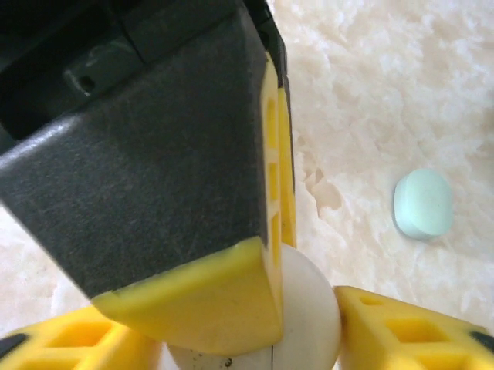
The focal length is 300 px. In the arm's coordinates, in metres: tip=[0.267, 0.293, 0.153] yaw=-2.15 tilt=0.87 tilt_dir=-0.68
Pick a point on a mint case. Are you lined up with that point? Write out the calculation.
Mint case: pixel (423, 203)
Going straight down, the gripper lands at: (249, 302)
Gap right in the picture ≈ 0.159 m
Gap up in the picture ≈ 0.082 m
Picture right, in the arm's axes = (cos(yaw), sin(yaw)) = (cos(-2.15), sin(-2.15)) = (-0.547, -0.837)
Picture up, in the arm's axes = (-sin(yaw), cos(yaw)) = (0.837, -0.547)
Move = gap right × picture right + gap up × picture up = 0.159 × (-0.547, -0.837) + 0.082 × (0.837, -0.547) = (-0.018, -0.178) m
Target = tip + move = (0.267, 0.293) + (-0.018, -0.178) = (0.249, 0.115) m
Distance to move = √((-0.018)² + (-0.178)²) = 0.179 m
Lined up (within 0.02 m)? 0.179 ≥ 0.02, so no
